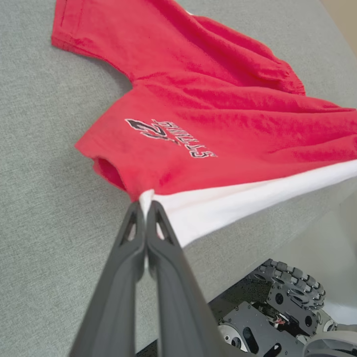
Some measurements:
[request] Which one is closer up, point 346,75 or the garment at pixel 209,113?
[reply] The garment at pixel 209,113 sits closer.
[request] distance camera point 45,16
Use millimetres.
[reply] I'd say 259mm.
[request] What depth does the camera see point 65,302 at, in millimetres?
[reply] Around 191mm.
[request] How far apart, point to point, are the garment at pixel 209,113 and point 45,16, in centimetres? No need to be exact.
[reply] Around 22cm, point to point.
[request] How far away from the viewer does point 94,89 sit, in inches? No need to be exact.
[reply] Somewhere near 10in.
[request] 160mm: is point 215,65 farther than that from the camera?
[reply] Yes
